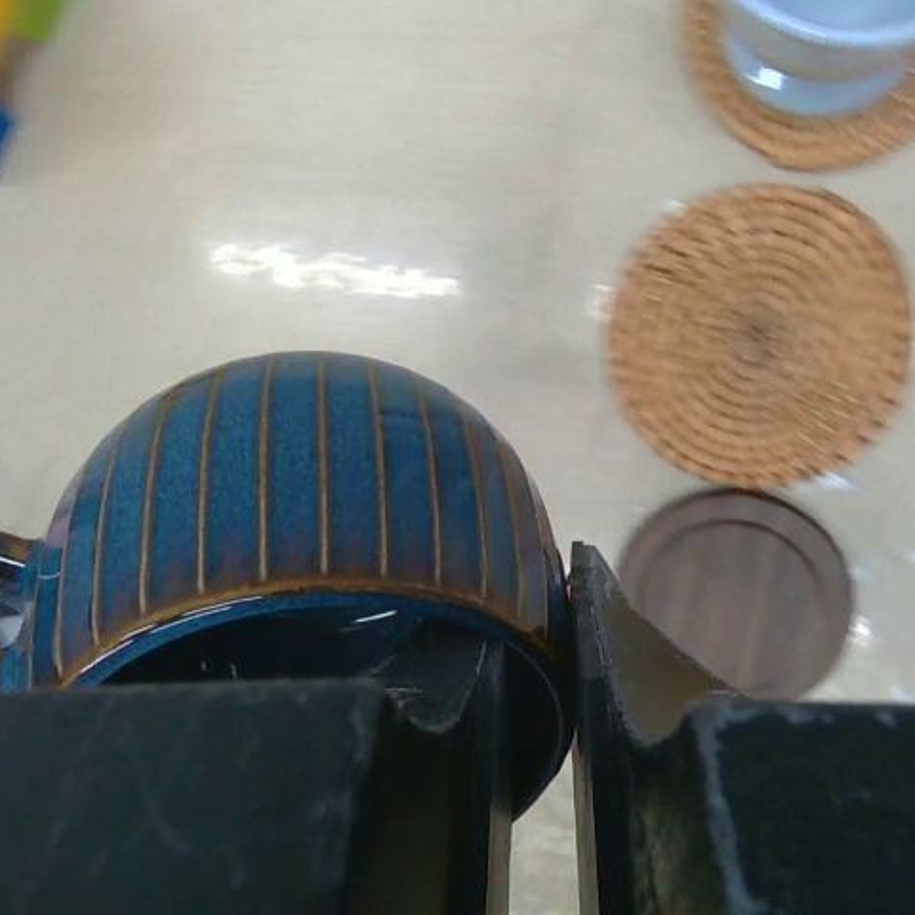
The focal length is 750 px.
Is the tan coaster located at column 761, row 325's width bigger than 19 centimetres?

No

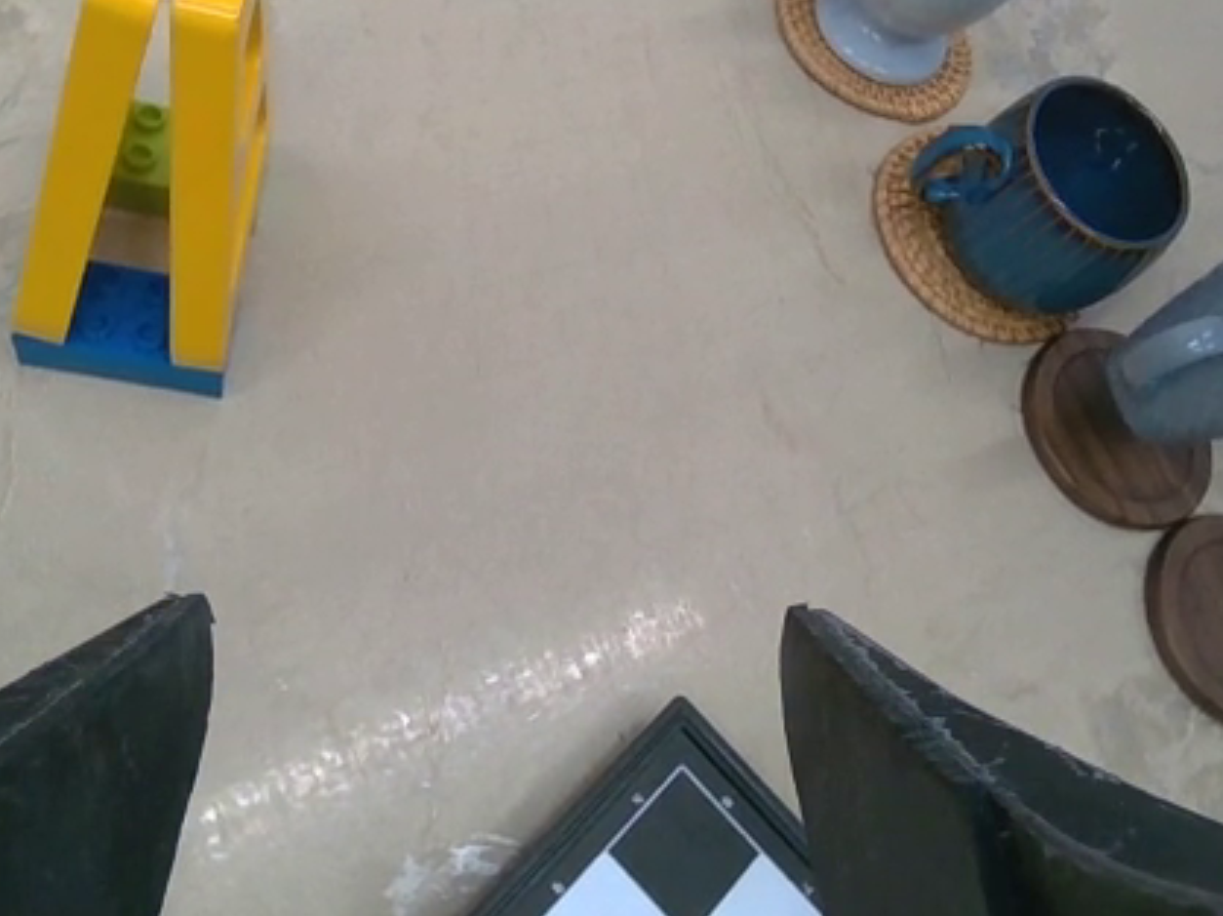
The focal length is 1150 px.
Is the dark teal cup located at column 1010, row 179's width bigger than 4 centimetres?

Yes

